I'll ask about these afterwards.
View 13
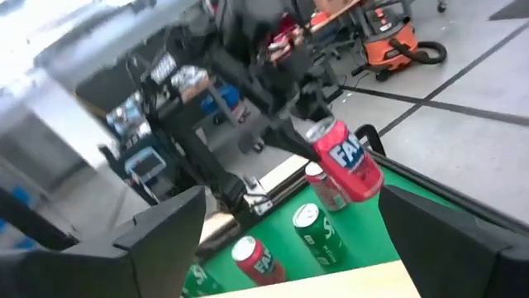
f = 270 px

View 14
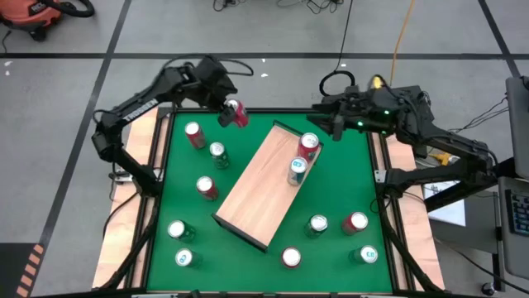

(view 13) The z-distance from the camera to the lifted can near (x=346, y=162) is 35.2 centimeters.
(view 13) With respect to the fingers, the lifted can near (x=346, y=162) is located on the right.
